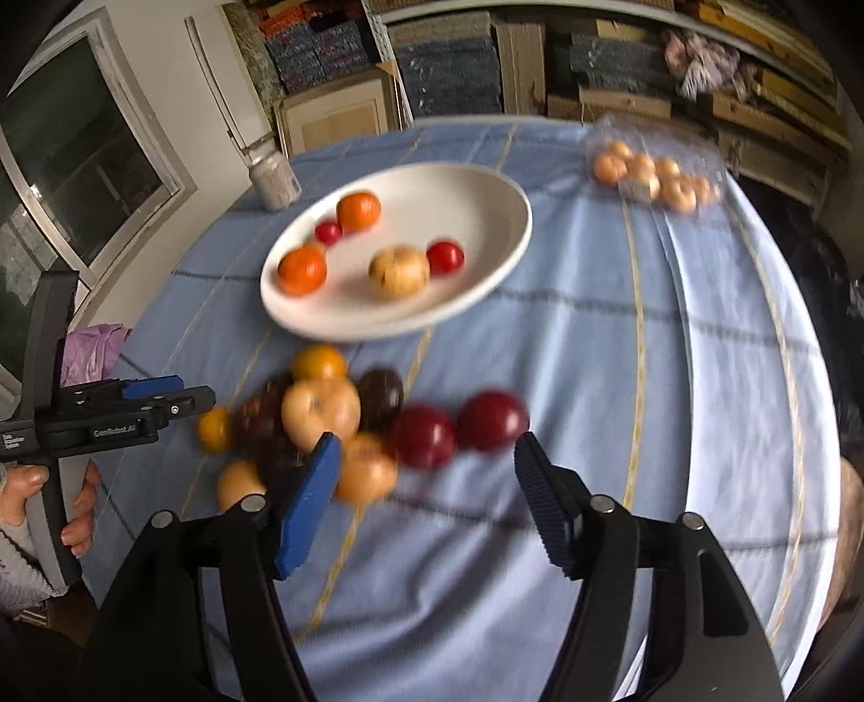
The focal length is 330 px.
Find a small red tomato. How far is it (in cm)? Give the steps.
Position in the image: (445, 254)
Edges: (428, 261), (463, 252)
Apparent size = sqrt((463 - 428)^2 + (261 - 252)^2) = 36 px
Physical size ≈ 2.7 cm
Distance from the camera = focal length * physical size / apparent size = 330 * 2.7 / 36 = 24.8 cm
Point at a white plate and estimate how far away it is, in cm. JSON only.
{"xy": [472, 206], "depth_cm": 31.1}
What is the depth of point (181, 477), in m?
0.223
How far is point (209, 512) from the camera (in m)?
0.200
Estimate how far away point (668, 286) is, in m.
0.218
